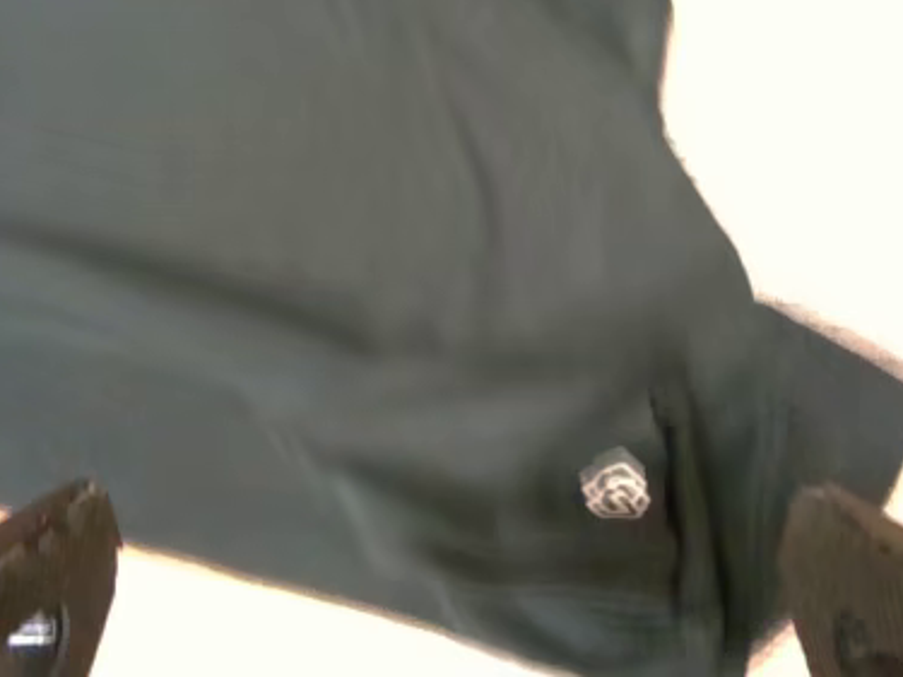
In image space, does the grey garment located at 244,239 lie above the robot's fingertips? Yes
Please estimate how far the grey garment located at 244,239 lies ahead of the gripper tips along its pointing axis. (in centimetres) 26.6 cm
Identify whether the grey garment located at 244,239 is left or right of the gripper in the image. Left
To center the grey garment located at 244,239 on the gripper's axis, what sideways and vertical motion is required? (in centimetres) Left: 9.9 cm, down: 8.3 cm
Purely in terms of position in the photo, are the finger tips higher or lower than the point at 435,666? Higher
